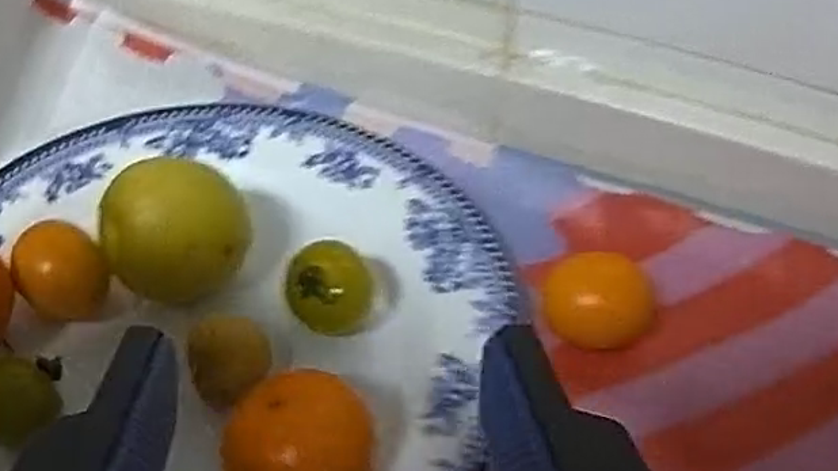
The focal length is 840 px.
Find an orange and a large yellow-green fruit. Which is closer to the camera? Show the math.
Orange: pixel (297, 445), depth ≈ 20.1 cm
Large yellow-green fruit: pixel (168, 219), depth ≈ 25.7 cm
Depths: 20.1 < 25.7
Closer: orange
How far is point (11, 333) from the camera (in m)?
0.27
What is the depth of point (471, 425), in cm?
22.4
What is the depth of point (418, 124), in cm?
32.8
